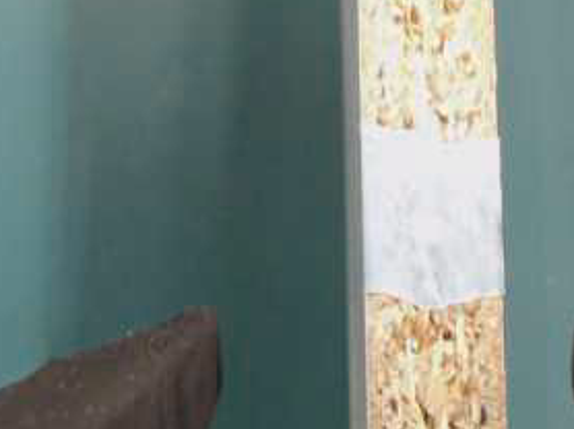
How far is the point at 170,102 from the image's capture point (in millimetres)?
199

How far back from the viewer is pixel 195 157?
0.197 m

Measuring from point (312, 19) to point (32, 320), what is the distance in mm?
61

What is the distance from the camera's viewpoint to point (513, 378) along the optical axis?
0.191 metres

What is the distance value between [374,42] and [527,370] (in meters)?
0.067

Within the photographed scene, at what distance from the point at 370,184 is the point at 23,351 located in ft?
0.237

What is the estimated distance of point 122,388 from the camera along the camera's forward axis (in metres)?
0.116

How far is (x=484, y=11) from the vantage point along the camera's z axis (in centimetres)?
14.7

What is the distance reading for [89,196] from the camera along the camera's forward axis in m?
0.196

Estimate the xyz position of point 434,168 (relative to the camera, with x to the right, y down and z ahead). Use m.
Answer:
(0.016, -0.005, 0.144)

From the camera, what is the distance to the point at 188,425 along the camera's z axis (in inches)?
5.48

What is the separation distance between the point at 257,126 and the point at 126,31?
24 millimetres

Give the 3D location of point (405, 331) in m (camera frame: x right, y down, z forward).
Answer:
(0.013, 0.013, 0.141)

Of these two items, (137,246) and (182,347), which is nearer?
(182,347)

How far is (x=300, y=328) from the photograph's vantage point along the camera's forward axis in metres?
0.193

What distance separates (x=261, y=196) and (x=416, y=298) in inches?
2.31

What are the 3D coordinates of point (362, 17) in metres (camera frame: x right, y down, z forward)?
(0.008, -0.022, 0.146)

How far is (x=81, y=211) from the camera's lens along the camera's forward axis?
19.6cm

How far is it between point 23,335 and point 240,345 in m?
0.032

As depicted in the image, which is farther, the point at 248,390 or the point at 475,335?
the point at 248,390
